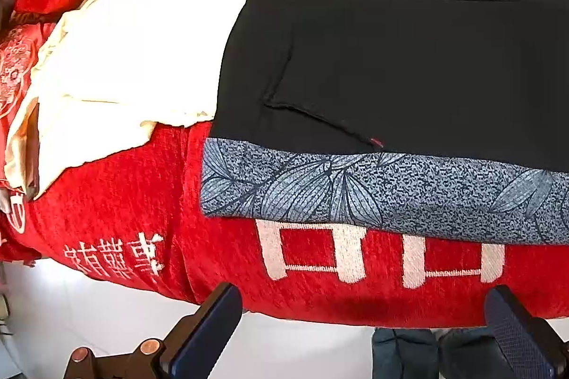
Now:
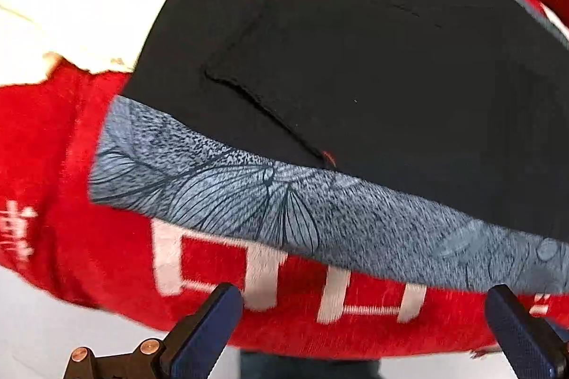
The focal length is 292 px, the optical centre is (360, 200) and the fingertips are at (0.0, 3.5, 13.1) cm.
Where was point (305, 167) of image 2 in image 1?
[356, 154]
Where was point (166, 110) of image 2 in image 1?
[244, 138]
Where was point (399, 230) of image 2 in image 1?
[450, 191]
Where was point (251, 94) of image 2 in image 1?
[301, 109]
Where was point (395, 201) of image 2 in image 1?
[438, 165]
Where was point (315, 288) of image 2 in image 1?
[396, 257]
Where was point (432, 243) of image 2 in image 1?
[489, 199]
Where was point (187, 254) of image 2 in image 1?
[286, 243]
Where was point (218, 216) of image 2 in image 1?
[297, 206]
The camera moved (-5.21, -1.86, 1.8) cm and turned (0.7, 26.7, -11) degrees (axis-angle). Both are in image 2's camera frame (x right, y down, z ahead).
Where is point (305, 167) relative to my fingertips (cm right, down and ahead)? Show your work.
Match in image 1: (356, 154)
Lens distortion: small
With the camera's turn undone = (356, 154) rotated by (-0.7, -26.7, 11) degrees = (220, 138)
Parallax in x = 220 − 305 = -85 px
Pixels from centre = 220 − 360 = -140 px
Depth = (focal length × move right − pixels from centre × move ahead) ÷ parallax = (292 × (-5.21) − (-140) × 1.8) ÷ (-85) = (-1521.32 − (-252)) ÷ (-85) = -1269.32 ÷ (-85) = 14.9 cm
Right of the camera = (x − centre x) × depth ÷ focal length = (305 − 360) × 14.9 ÷ 292 = -2.8 cm
Down from the camera = (y − centre y) × depth ÷ focal length = (167 − 200) × 14.9 ÷ 292 = -1.7 cm
Offset = (right, down, depth) − fingertips = (-2.8, -1.7, 14.9) − (0.0, 3.5, 13.1) = (-2.8, -5.2, 1.8) cm
Between the fingers? no
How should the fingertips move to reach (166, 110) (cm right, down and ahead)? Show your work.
Match in image 1: (244, 138)
Lens distortion: too large to triangulate
Depth ≈ 12.3 cm
Right of the camera ≈ -10.2 cm
Down from the camera ≈ -4.7 cm
Offset = (right, down, depth) − fingertips = (-10.2, -4.7, 12.3) − (0.0, 3.5, 13.1) = (-10.2, -8.2, -0.8) cm
Between the fingers? no
